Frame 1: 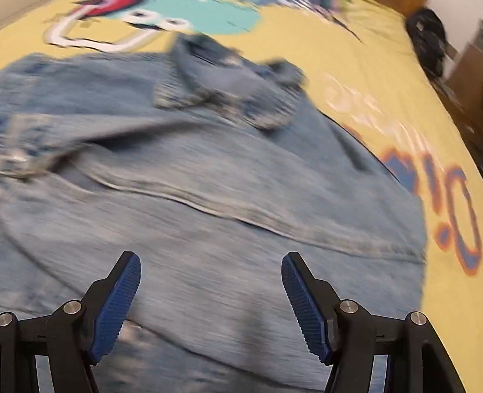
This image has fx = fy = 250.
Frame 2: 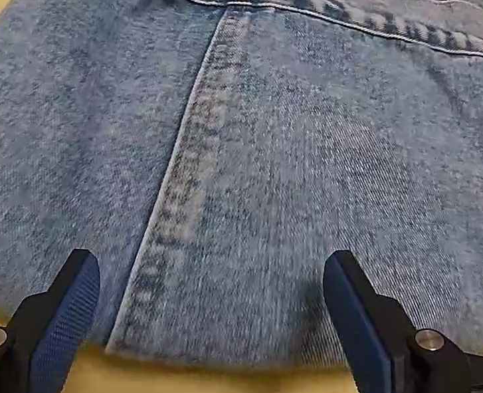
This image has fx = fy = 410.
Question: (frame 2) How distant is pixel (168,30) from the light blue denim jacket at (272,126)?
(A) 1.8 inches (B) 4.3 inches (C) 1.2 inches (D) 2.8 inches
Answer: D

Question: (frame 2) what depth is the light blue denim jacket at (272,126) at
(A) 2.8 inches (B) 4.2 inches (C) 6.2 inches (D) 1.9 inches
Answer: C

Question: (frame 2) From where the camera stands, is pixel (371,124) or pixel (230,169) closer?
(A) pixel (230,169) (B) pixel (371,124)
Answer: A

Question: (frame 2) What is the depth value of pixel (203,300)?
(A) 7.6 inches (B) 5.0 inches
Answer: B

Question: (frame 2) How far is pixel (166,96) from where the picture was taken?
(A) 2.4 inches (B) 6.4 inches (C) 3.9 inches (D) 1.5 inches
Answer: B

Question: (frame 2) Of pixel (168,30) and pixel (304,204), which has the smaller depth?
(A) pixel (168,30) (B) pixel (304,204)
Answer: B

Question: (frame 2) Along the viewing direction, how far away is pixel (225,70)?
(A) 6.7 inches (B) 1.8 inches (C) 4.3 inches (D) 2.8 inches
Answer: A

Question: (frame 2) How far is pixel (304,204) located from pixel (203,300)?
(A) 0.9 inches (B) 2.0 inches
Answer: B

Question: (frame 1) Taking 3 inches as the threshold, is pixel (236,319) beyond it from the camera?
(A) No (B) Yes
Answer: B

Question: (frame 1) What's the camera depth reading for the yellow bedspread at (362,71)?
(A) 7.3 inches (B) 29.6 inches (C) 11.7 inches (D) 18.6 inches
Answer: D

